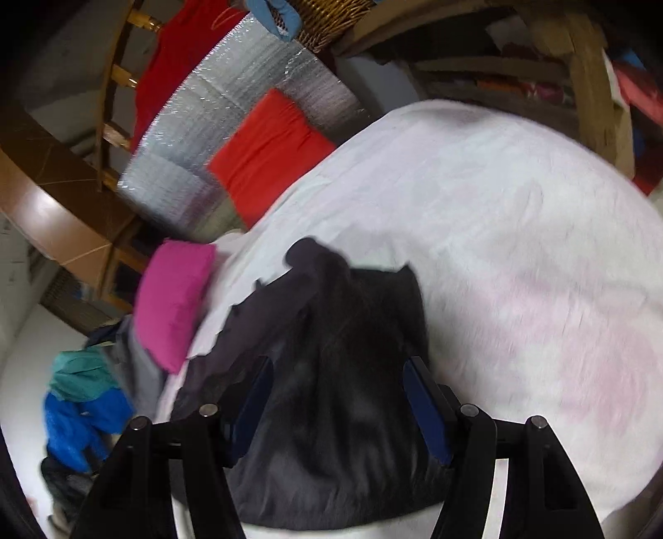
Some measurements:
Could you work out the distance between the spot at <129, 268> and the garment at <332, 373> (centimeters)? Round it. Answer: 114 centimeters
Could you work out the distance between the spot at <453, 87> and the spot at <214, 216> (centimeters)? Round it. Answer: 108 centimeters
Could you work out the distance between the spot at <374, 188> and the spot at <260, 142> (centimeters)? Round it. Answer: 55 centimeters
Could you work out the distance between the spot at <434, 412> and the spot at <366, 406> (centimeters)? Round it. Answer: 10 centimeters
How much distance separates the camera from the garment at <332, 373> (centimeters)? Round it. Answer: 19 centimeters
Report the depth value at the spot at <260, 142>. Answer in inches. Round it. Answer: 28 inches
